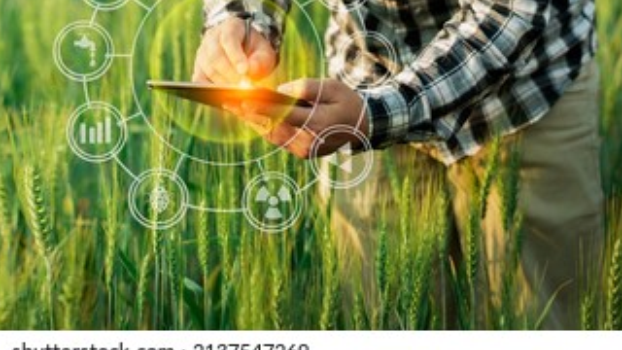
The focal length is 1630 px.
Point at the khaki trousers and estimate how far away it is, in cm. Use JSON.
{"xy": [488, 220], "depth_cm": 242.4}
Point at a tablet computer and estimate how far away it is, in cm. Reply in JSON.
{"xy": [224, 94], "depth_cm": 216.0}
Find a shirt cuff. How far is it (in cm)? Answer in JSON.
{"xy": [385, 115], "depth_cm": 213.6}
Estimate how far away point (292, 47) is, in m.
2.47
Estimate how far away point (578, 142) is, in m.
2.40
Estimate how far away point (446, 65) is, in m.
2.16
